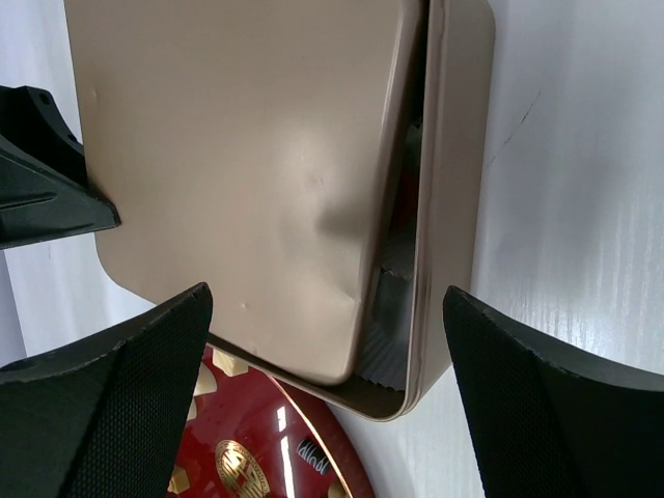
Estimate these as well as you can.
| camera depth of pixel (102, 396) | 7.8 cm |
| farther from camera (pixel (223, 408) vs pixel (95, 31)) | pixel (223, 408) |
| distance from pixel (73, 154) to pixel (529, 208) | 27.9 cm |
